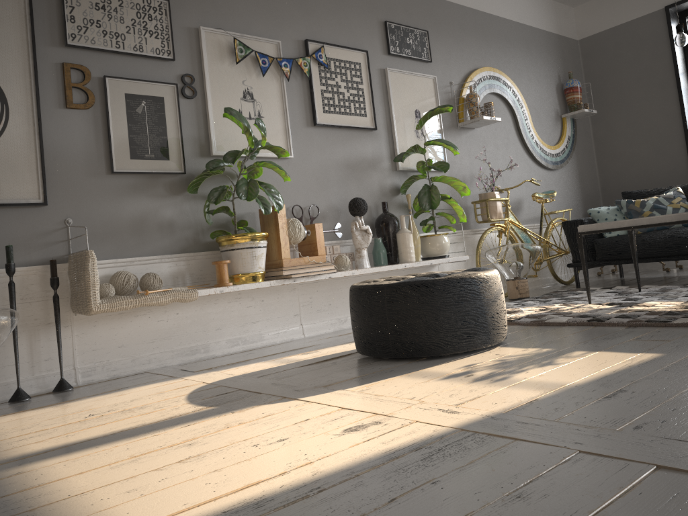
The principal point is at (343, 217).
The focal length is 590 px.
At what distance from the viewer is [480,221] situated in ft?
16.1

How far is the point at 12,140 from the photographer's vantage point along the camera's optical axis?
9.32ft

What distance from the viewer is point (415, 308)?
2504 mm

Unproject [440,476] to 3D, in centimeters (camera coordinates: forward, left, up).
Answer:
(120, -19, -52)

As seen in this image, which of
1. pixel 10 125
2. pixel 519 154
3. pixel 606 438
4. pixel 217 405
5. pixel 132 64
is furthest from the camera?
pixel 519 154

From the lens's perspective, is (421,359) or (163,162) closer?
(421,359)

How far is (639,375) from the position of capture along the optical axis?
72.5 inches

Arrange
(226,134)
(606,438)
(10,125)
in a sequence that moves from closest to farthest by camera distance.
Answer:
1. (606,438)
2. (10,125)
3. (226,134)

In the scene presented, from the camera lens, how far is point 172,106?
340cm

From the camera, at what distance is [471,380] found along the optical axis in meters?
2.03

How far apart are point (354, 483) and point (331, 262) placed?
8.84 ft

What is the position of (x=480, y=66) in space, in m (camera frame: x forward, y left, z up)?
(5.43, -1.25, 1.37)

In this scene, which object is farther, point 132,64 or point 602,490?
point 132,64

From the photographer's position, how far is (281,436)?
162 centimetres

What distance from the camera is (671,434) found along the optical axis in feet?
4.25

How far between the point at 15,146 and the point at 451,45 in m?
3.63

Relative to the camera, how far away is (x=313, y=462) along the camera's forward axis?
1380 millimetres

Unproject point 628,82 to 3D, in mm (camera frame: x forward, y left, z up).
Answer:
(6297, -3014, 1424)

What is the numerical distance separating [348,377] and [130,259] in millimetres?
1462

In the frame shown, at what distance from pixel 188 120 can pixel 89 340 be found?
134 centimetres

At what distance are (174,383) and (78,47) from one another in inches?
71.1

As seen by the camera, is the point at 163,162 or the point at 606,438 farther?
the point at 163,162

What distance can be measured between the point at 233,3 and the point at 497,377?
2863 mm
